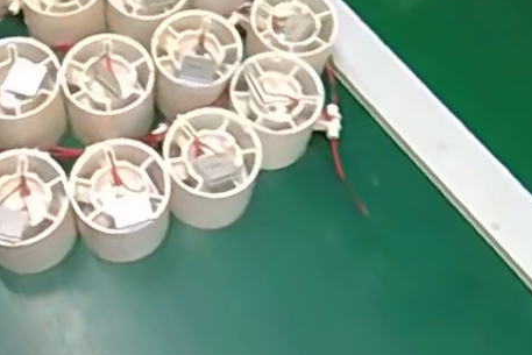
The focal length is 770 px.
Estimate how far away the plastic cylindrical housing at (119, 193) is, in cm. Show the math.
Opposite edges: (121, 138), (121, 264)
True span ≈ 7.2 cm
Span in pixels = 264 − 138 = 126 px
Distance from the camera = focal length × true span / span in pixels = 770 × 7.2 / 126 = 44.0 cm
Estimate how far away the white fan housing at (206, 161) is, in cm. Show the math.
Opposite edges: (211, 107), (211, 230)
True span ≈ 7.2 cm
Span in pixels = 230 − 107 = 123 px
Distance from the camera = focal length × true span / span in pixels = 770 × 7.2 / 123 = 45.1 cm
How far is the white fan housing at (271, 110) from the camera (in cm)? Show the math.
Opposite edges: (276, 51), (276, 170)
True span ≈ 7.3 cm
Span in pixels = 170 − 51 = 119 px
Distance from the camera = focal length × true span / span in pixels = 770 × 7.3 / 119 = 47.2 cm
